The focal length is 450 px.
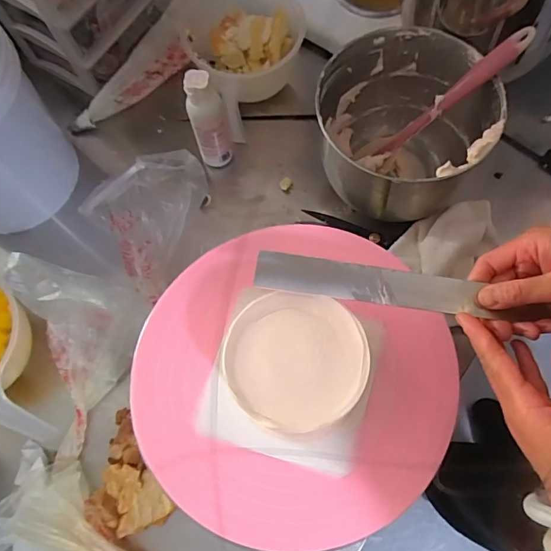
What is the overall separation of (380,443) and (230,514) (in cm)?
14.0

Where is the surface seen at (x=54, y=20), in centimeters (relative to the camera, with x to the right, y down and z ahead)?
(-26.0, -30.0, 59.6)

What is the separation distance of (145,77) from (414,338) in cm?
55.0

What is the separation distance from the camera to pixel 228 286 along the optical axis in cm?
44.3

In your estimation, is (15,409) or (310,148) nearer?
(15,409)

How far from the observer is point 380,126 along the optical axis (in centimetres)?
63.5

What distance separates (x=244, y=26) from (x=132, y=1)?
0.163 m

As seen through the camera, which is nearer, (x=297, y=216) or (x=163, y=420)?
(x=163, y=420)

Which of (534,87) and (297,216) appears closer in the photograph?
(297,216)

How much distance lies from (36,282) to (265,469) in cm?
31.2

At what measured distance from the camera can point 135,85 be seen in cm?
69.2

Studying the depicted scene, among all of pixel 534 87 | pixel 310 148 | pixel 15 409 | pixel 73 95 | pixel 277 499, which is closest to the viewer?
pixel 277 499

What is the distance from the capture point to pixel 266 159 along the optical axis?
648 mm

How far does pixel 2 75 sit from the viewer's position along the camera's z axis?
1.693ft

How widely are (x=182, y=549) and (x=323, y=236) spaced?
1.180 feet

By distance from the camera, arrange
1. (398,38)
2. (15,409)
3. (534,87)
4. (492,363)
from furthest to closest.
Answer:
(534,87) > (398,38) > (15,409) > (492,363)

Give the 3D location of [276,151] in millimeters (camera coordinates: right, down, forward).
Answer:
(4, -170, 650)

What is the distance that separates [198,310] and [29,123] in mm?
332

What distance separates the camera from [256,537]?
35.4cm

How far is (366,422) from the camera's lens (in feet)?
1.241

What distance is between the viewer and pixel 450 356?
37.8 cm

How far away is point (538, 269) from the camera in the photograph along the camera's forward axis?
13.63 inches

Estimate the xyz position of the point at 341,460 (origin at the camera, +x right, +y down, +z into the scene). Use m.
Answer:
(0.057, 0.160, 0.370)
